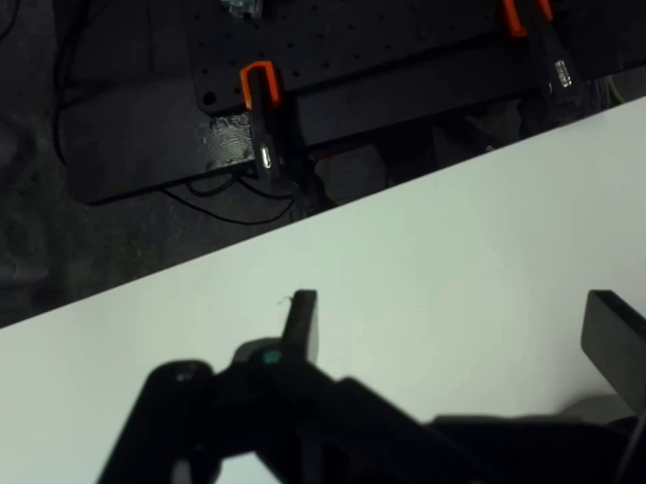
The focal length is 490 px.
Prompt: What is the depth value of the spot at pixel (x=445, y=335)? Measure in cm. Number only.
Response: 34.9

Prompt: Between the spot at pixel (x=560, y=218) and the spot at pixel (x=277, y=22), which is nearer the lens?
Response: spot at pixel (x=560, y=218)

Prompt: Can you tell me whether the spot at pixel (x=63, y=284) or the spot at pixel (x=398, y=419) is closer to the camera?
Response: spot at pixel (x=398, y=419)

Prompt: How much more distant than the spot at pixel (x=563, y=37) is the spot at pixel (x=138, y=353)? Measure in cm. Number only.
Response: 5.7

